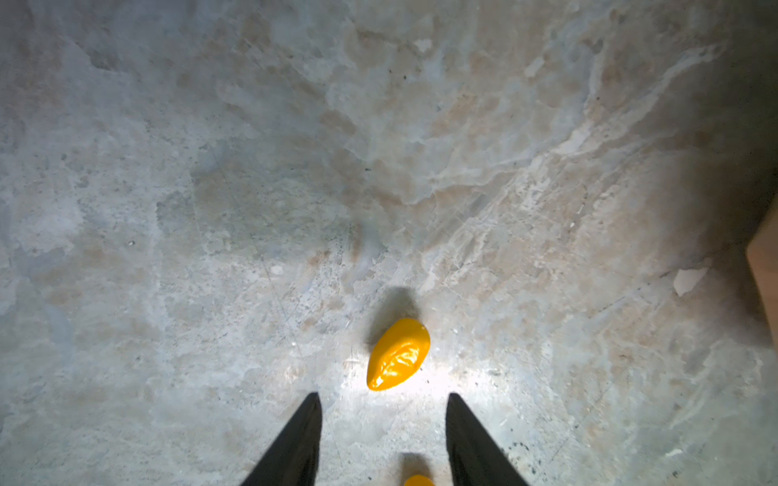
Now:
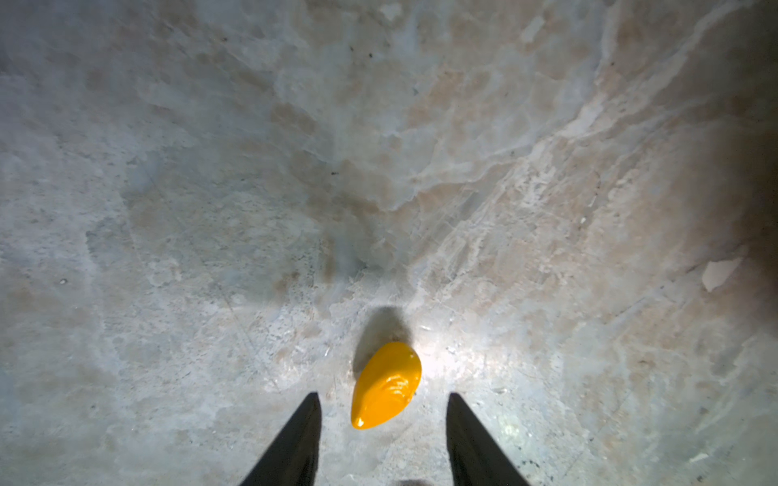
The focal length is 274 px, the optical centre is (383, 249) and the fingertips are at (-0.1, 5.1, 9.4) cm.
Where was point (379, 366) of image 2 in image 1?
[393, 336]
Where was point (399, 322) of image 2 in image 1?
[411, 302]
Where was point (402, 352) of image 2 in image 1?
[414, 325]
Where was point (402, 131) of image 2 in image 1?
[426, 139]
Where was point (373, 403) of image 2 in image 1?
[387, 366]
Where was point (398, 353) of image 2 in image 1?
[410, 326]
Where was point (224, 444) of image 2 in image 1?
[248, 404]
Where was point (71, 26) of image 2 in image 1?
[172, 37]
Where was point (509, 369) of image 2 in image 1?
[505, 353]
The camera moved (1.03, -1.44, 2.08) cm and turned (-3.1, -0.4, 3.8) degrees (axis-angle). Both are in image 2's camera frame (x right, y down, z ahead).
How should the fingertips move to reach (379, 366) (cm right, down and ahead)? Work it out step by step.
Same point in image 1: (393, 336)
Lens distortion: small
With the camera's turn undone = (393, 336) rotated by (3.1, 0.4, -3.8) degrees = (400, 319)
Parallax in y = 319 − 366 = -47 px
Pixels from centre = 319 − 249 = 70 px
Depth = (focal length × move down − pixels from centre × move ahead) ÷ parallax = (274 × (-1.44) − 70 × 2.08) ÷ (-47) = (-394.56 − 145.6) ÷ (-47) = -540.16 ÷ (-47) = 11.5 cm
Right of the camera ≈ -0.2 cm
Down from the camera ≈ 4.6 cm
Offset = (right, down, depth) − fingertips = (-0.2, 4.6, 11.5) − (-0.1, 5.1, 9.4) = (-0.1, -0.5, 2.1) cm
Is that point where the fingertips would close? no
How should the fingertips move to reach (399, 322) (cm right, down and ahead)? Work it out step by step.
Same point in image 1: (411, 302)
Lens distortion: small
With the camera's turn undone = (411, 302) rotated by (3.1, 0.4, -3.8) degrees = (416, 285)
Parallax in y = 285 − 322 = -37 px
Pixels from centre = 285 − 249 = 36 px
Depth = (focal length × move down − pixels from centre × move ahead) ÷ parallax = (274 × (-1.44) − 36 × 2.08) ÷ (-37) = (-394.56 − 74.88) ÷ (-37) = -469.44 ÷ (-37) = 12.7 cm
Right of the camera ≈ 0.7 cm
Down from the camera ≈ 3.2 cm
Offset = (right, down, depth) − fingertips = (0.7, 3.2, 12.7) − (-0.1, 5.1, 9.4) = (0.8, -1.9, 3.3) cm
Is that point where the fingertips would close? no
